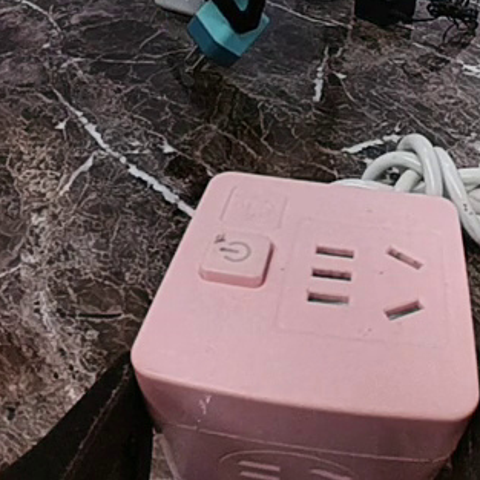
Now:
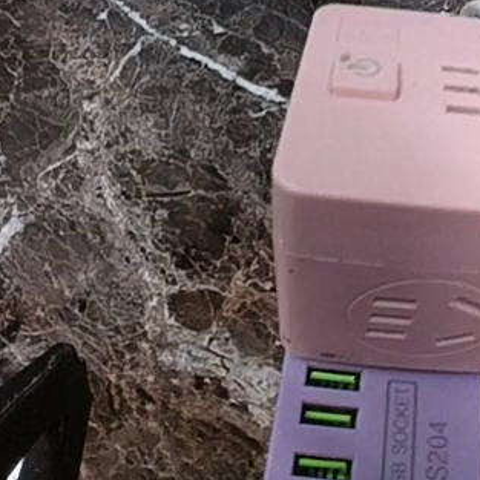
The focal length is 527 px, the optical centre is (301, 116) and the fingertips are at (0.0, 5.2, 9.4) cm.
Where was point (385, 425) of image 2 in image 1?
out of view
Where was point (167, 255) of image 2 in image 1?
[93, 375]
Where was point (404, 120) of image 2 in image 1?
[262, 308]
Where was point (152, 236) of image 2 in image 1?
[81, 356]
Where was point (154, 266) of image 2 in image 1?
[79, 384]
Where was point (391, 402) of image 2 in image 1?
out of view
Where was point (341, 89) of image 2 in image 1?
[208, 274]
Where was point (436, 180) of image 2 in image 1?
[279, 372]
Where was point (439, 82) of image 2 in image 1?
[309, 266]
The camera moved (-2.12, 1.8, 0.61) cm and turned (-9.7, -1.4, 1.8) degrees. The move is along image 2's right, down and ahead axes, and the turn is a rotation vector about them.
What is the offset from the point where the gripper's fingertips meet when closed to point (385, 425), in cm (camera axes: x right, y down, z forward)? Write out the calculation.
Match in image 1: out of view, so can't triangulate
Depth by eye ≈ 10.1 cm
Right of the camera ≈ 1.8 cm
Down from the camera ≈ 6.8 cm
From the fingertips = (right, down, depth) − fingertips = (1.8, 6.8, 10.1) − (0.0, 5.2, 9.4) = (1.8, 1.6, 0.7) cm
Is that point where the fingertips would close? maybe
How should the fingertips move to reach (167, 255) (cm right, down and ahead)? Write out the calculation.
Match in image 1: (93, 375)
Lens distortion: too large to triangulate
Depth by eye ≈ 16.9 cm
Right of the camera ≈ -4.5 cm
Down from the camera ≈ 4.6 cm
From the fingertips = (right, down, depth) − fingertips = (-4.5, 4.6, 16.9) − (0.0, 5.2, 9.4) = (-4.5, -0.6, 7.5) cm
Is that point where the fingertips would close? no
